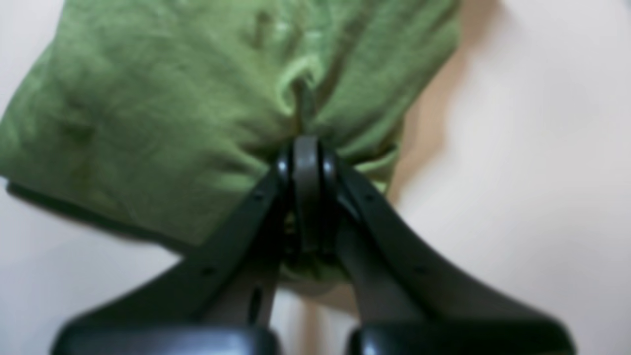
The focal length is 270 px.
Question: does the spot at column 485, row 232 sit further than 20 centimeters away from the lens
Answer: no

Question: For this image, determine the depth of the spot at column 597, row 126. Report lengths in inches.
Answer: 6.0 inches

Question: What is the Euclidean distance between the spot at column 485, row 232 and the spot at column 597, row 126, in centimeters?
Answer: 9.5 centimeters

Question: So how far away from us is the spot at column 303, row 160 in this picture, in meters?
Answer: 0.092 meters

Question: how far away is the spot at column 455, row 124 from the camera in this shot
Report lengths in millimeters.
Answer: 144 millimeters

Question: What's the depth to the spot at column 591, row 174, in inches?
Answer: 5.8 inches

